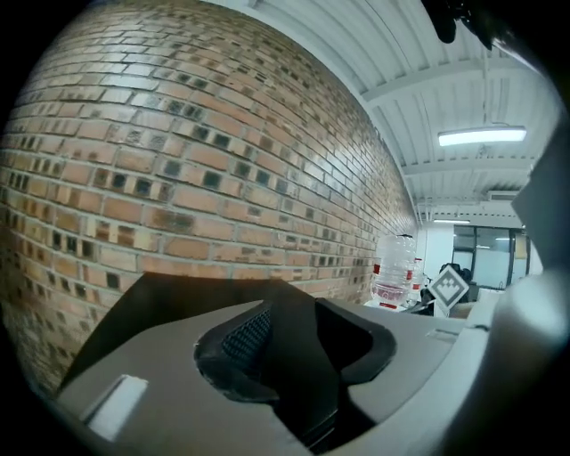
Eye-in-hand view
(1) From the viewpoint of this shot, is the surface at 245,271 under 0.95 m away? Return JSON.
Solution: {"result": true}
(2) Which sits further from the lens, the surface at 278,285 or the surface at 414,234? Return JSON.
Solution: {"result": "surface at 414,234"}
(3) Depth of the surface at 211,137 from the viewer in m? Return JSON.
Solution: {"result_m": 0.30}
